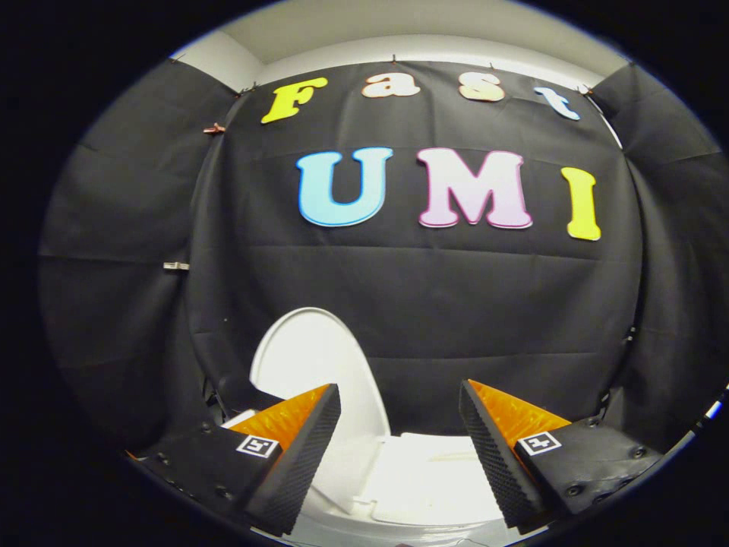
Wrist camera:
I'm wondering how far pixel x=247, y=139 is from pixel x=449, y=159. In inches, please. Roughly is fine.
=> 34 inches
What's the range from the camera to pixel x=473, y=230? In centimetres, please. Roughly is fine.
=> 67 centimetres
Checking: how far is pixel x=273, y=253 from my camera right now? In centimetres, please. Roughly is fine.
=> 78 centimetres
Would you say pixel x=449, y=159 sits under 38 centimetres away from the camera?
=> No
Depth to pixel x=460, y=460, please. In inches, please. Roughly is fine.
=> 15 inches
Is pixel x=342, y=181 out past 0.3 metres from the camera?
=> Yes
